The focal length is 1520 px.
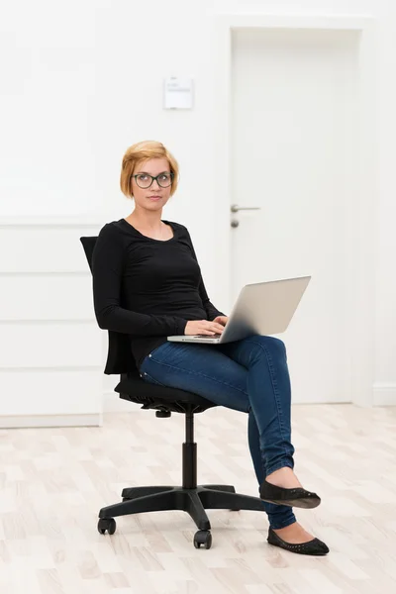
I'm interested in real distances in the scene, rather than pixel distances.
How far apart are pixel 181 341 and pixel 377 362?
3.92 m

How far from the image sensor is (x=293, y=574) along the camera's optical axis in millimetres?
4196

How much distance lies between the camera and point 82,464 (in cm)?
630

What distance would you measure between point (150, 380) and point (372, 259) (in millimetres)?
3820

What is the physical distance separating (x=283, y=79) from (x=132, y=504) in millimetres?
3977

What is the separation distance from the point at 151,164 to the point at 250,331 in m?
0.71

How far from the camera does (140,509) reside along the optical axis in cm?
489

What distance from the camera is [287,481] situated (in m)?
4.26

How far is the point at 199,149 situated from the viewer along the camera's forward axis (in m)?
8.13

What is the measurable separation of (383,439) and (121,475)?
1611 millimetres

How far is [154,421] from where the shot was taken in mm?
7778

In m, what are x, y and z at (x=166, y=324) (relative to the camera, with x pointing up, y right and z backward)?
(-0.08, -0.10, -4.73)

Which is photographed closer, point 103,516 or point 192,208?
point 103,516

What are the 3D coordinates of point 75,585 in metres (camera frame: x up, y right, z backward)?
(-0.78, -0.33, -4.09)

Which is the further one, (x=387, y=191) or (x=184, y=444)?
(x=387, y=191)

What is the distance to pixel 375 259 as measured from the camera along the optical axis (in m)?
8.37

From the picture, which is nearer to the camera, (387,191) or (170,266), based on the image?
(170,266)

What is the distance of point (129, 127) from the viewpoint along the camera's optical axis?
26.3 feet

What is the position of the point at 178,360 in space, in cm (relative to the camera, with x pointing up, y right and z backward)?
(-20, -6, -465)

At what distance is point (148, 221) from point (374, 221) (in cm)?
351

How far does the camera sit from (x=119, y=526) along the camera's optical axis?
196 inches
